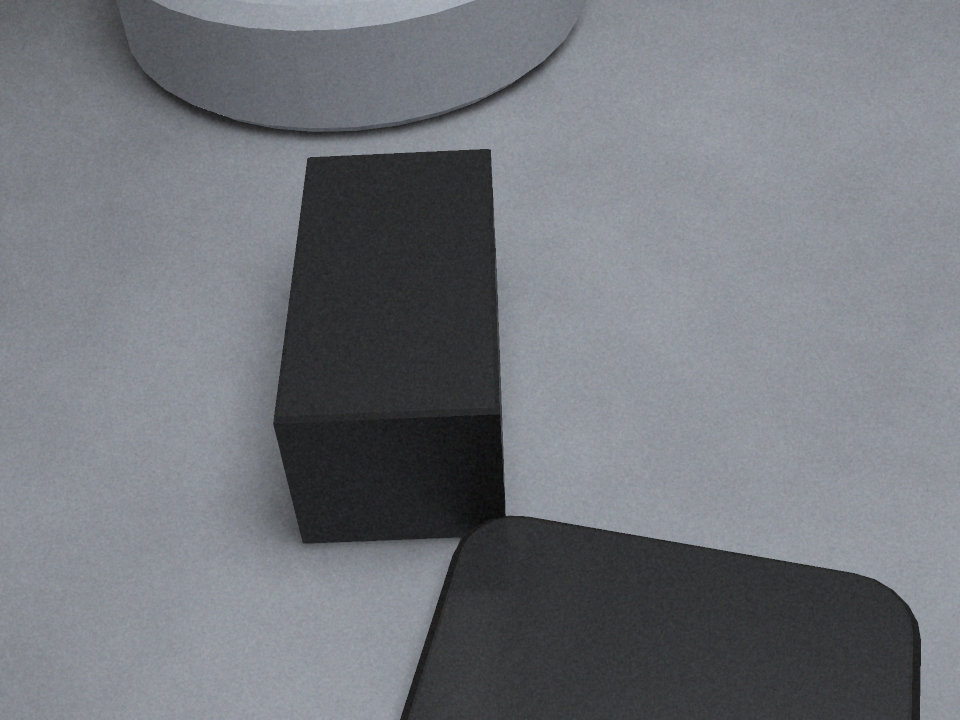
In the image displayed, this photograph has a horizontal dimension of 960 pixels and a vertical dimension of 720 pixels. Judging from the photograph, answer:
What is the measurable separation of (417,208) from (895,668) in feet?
0.38

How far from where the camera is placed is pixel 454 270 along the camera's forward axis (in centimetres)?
22.7

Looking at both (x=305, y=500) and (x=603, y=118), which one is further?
(x=603, y=118)

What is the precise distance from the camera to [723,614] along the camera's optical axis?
0.675 ft

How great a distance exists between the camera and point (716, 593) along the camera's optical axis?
0.21 m

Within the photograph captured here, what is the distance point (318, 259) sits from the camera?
231 mm

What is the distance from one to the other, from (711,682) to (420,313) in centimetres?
7.7

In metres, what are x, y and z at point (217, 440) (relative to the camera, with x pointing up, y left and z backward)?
(-0.016, 0.051, -0.248)

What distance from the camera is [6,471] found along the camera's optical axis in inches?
9.63

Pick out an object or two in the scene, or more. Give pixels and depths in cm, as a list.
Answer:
- box (393, 350): 21.4 cm

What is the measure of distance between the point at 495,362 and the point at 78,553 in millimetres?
85

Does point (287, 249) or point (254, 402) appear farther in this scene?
point (287, 249)

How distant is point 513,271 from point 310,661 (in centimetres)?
10.1

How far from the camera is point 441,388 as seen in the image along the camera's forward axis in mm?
208

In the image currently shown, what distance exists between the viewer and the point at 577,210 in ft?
0.95

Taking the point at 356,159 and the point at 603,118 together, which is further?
the point at 603,118

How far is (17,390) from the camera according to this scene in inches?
10.21

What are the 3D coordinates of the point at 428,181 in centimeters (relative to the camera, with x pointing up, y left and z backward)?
(3.4, 1.0, -24.5)
